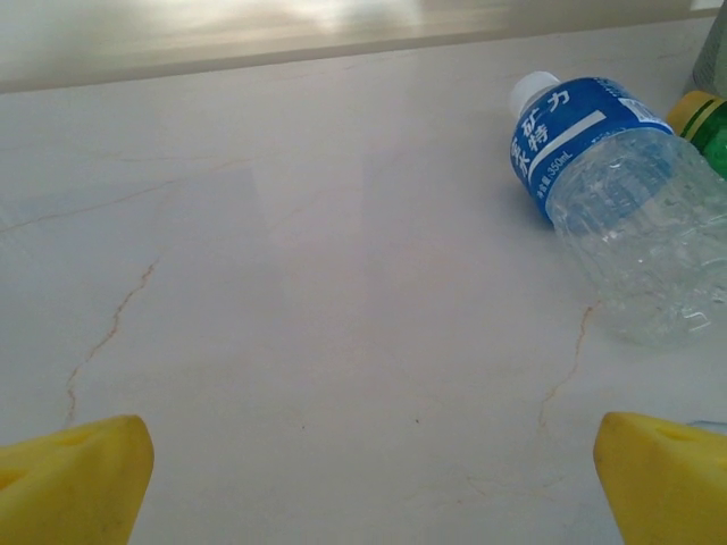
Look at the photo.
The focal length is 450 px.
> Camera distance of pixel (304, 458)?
approx. 0.158 metres
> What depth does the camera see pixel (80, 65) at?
approx. 0.384 metres
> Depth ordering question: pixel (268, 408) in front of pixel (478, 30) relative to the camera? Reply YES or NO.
YES
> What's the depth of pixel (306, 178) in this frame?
approx. 0.268 metres
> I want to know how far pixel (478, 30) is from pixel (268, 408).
approx. 0.407 metres
